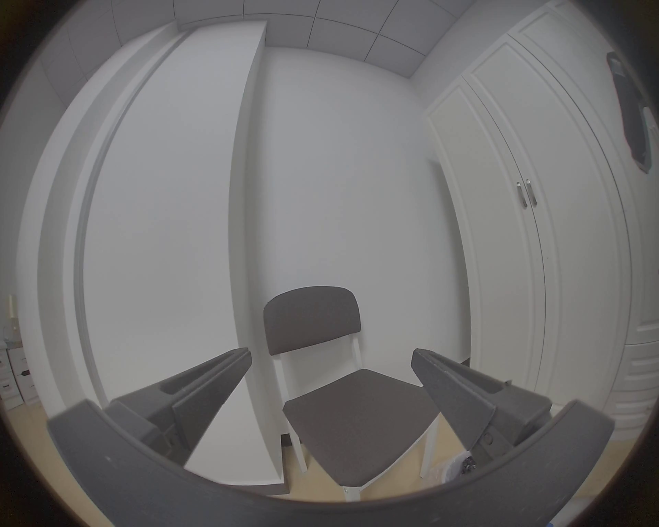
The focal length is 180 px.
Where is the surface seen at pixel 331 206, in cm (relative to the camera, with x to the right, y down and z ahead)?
(0.8, -28.2, 84.7)

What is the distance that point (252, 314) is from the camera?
691 millimetres

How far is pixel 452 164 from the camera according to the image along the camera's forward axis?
0.778 metres

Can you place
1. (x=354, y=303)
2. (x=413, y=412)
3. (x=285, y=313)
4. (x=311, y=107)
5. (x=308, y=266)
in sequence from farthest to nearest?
1. (x=311, y=107)
2. (x=308, y=266)
3. (x=354, y=303)
4. (x=285, y=313)
5. (x=413, y=412)

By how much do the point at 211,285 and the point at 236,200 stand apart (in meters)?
0.313

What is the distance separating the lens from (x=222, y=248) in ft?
1.432

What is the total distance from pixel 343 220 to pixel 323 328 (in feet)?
1.674

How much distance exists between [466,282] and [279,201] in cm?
133.8

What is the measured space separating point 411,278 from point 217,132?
110.5cm

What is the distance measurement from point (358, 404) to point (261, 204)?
2.803 ft

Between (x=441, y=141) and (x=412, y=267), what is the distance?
774mm

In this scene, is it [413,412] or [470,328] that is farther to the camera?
[470,328]

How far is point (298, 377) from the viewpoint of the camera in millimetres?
704

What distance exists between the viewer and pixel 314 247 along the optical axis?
80.1cm

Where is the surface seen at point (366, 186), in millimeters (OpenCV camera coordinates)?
(198, -423, 919)

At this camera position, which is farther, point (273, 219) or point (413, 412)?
point (273, 219)

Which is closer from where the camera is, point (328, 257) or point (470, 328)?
point (328, 257)

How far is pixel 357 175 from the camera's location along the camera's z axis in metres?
0.911

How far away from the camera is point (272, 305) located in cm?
54.5

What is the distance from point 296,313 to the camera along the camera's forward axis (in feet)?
1.900

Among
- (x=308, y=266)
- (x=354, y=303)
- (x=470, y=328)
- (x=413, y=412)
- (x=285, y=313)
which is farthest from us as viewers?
(x=470, y=328)

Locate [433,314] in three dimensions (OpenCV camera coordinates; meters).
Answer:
(0.631, 0.312, 0.968)

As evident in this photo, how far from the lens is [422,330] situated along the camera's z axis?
0.933 meters
